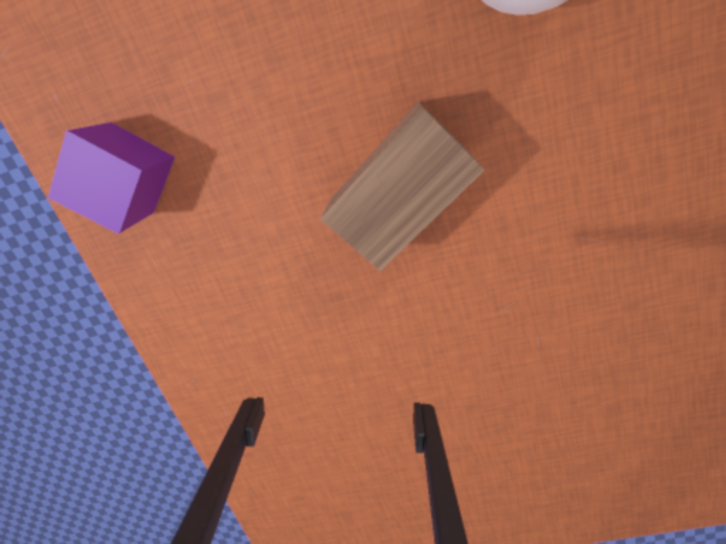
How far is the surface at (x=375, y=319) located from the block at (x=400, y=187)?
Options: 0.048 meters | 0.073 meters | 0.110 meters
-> 0.110 meters
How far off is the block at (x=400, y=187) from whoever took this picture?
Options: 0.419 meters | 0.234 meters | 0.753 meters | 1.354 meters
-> 0.234 meters
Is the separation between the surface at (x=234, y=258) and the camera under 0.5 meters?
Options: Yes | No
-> Yes
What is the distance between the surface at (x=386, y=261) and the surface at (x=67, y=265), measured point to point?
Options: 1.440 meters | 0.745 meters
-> 1.440 meters
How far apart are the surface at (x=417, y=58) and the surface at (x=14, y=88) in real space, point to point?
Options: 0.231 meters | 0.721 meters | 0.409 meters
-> 0.231 meters
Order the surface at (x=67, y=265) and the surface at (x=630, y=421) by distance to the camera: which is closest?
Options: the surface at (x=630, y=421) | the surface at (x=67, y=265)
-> the surface at (x=630, y=421)
